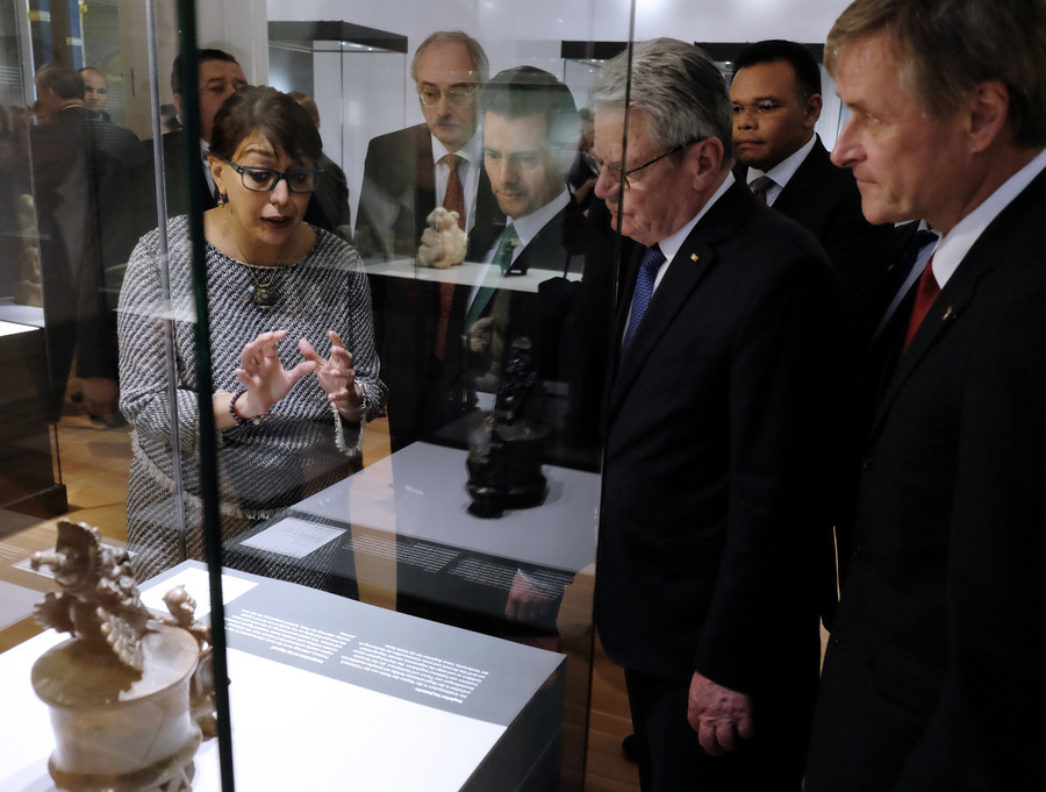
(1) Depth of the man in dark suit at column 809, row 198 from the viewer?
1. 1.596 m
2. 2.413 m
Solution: 2. 2.413 m
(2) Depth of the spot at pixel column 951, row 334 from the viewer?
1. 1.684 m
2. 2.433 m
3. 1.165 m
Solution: 3. 1.165 m
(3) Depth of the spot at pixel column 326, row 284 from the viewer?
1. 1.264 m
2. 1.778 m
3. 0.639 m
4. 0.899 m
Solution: 1. 1.264 m
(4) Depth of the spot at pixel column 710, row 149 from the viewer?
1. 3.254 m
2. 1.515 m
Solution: 2. 1.515 m
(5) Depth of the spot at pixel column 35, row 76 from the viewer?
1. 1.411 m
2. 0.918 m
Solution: 2. 0.918 m
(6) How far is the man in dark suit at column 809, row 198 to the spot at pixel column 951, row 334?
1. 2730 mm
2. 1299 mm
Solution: 2. 1299 mm
